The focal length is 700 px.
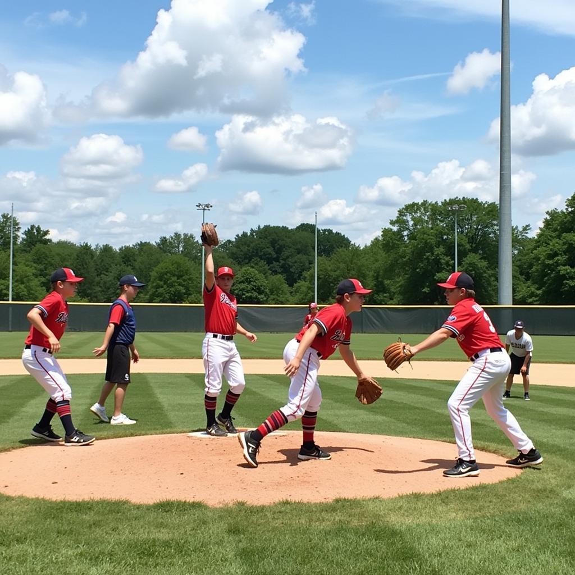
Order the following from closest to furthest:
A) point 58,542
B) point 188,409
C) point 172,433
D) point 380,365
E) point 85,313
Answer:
point 58,542 → point 172,433 → point 188,409 → point 380,365 → point 85,313

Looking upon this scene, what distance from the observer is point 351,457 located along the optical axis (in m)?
6.88

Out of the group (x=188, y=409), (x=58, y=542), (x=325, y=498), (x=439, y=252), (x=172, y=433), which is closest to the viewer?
(x=58, y=542)

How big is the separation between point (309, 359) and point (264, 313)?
33788mm

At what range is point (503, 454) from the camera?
25.2 ft

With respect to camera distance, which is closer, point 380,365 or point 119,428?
point 119,428

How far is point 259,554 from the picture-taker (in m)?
4.27

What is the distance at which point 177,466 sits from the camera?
6.39 metres

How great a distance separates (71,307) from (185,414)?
1196 inches

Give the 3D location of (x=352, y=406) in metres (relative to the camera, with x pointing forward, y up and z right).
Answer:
(11.82, -2.01, 1.10)

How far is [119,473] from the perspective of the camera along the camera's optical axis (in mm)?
6270

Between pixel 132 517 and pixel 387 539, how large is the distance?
181 centimetres

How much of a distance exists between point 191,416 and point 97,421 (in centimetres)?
137

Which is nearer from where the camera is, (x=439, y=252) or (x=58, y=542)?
(x=58, y=542)

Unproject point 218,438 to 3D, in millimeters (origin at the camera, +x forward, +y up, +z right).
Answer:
(7496, -1616, -741)

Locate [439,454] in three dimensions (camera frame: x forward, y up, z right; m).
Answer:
(7.46, -1.78, 1.61)

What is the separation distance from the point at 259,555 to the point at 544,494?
2780mm

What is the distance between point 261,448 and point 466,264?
67.4 metres

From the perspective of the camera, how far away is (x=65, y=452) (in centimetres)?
734

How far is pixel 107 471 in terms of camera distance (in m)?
6.35

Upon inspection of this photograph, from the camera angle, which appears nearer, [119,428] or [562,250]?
[119,428]

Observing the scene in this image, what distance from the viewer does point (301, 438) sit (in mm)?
7926

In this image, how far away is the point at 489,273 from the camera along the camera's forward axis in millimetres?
72938
